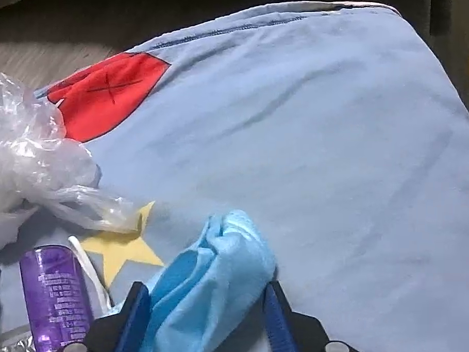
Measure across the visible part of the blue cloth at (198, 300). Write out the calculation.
Physical size ~ 3.5 cm
Edge pixels: (162, 271), (233, 329)
Size in pixels = sqrt((233 - 162)**2 + (329 - 271)**2) = 92 px
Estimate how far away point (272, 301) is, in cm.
11.0
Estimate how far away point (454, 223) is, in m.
0.118
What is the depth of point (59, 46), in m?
0.632
